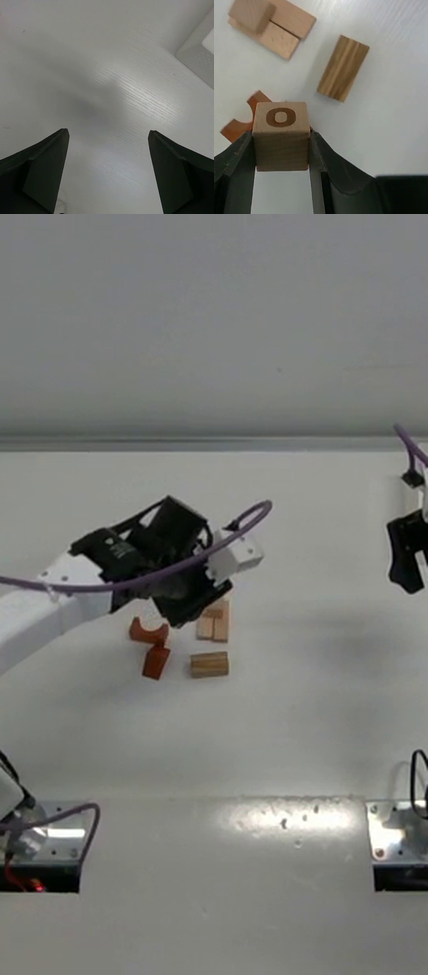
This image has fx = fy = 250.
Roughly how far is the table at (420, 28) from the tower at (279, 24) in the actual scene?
14.1cm.
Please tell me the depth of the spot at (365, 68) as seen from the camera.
27.4cm.
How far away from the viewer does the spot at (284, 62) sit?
27.7cm.
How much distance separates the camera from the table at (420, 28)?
26.0cm.
